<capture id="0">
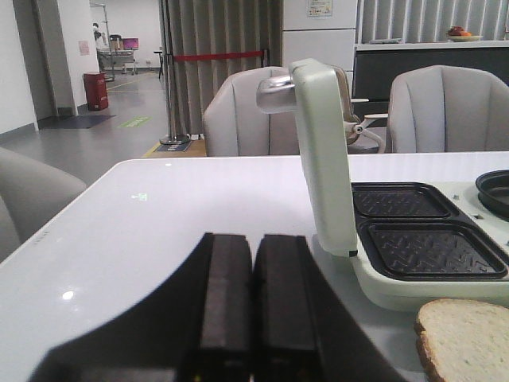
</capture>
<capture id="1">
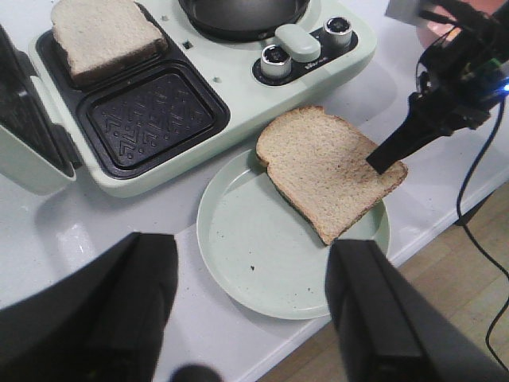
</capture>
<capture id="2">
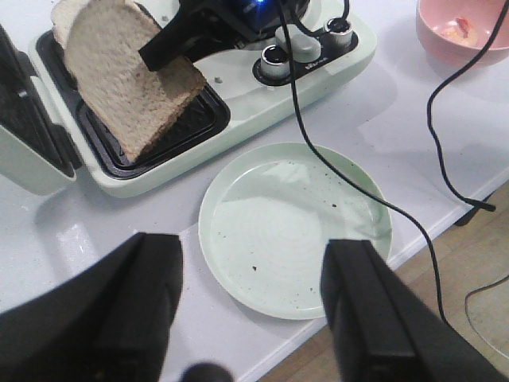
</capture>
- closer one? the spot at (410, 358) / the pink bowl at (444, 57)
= spot at (410, 358)
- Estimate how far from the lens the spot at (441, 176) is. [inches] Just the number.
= 16.8
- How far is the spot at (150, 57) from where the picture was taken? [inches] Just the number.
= 12.8
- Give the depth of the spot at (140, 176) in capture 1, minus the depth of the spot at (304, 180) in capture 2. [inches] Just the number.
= -2.2
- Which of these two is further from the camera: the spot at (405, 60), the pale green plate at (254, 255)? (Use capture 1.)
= spot at (405, 60)
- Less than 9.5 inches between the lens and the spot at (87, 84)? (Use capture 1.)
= no
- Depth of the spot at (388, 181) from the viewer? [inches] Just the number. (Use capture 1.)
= 15.4
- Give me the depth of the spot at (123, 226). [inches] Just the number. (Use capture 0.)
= 23.6
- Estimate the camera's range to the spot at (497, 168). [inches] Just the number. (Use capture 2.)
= 16.9
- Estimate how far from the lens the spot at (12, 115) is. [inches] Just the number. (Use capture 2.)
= 11.7
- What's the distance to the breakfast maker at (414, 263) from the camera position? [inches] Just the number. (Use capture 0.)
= 15.4
